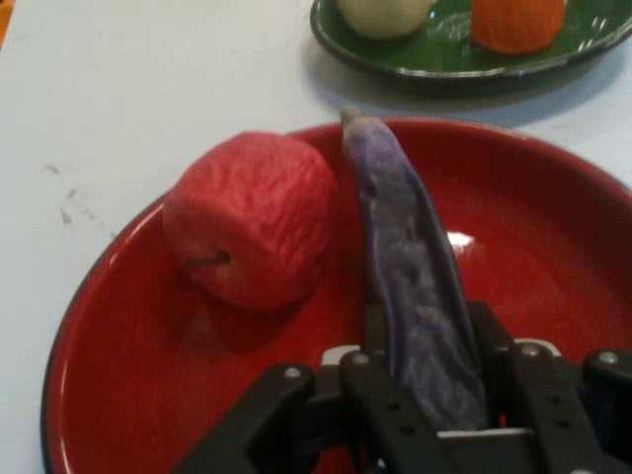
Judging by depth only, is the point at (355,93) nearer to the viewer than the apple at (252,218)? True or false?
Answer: false
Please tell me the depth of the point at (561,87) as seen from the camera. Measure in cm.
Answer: Its depth is about 37.0cm.
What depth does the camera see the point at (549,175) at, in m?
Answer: Somewhere near 0.271m.
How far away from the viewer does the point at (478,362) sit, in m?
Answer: 0.160m or so.
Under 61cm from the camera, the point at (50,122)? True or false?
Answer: true
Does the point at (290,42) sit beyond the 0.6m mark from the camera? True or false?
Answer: false
